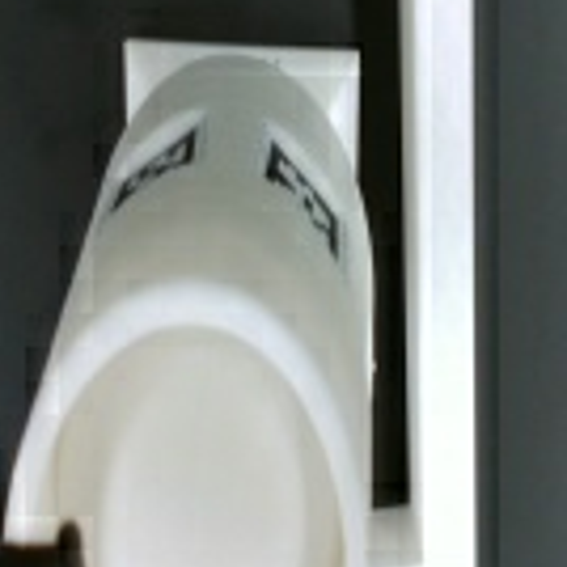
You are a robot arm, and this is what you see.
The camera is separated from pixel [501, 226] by 26.4 centimeters.
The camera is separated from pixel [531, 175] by 26.1 centimeters.
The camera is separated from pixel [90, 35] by 25.5 centimeters.
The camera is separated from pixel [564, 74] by 25.5 centimeters.
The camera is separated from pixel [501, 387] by 27.3 centimeters.
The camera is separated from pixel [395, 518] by 27.2 centimeters.
